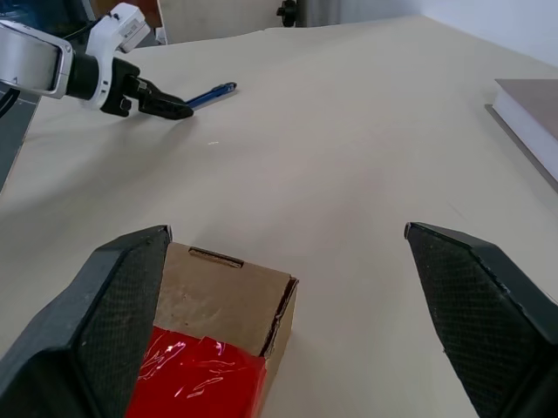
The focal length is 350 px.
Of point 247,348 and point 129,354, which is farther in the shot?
point 247,348

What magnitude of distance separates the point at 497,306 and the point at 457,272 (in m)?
0.013

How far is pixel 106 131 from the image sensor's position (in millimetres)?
436

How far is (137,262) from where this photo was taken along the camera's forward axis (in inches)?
3.04

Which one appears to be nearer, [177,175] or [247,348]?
[247,348]

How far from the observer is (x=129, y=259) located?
0.241ft

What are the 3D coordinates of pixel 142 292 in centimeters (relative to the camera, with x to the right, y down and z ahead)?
(-3.0, 1.9, 8.0)

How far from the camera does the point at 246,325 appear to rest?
0.154 metres

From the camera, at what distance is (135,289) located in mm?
75

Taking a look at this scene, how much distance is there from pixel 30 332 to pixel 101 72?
0.362 m

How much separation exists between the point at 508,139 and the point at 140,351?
434mm

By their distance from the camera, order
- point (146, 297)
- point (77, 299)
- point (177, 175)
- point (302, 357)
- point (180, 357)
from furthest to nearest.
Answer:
point (177, 175), point (302, 357), point (180, 357), point (146, 297), point (77, 299)

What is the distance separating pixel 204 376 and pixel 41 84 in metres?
0.324

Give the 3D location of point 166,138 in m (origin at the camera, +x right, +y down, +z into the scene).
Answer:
(-0.130, -0.086, 0.419)

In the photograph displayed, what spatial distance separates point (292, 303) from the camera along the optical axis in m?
0.181

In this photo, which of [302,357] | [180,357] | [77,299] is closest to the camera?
[77,299]

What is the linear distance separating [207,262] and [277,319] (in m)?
0.051

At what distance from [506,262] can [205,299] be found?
0.131m

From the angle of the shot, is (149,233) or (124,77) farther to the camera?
(124,77)

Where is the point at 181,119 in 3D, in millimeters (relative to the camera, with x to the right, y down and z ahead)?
(-121, -118, 453)

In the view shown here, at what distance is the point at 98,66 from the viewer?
1.150ft

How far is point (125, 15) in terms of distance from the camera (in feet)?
1.183

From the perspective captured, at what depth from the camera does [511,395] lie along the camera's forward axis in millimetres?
60
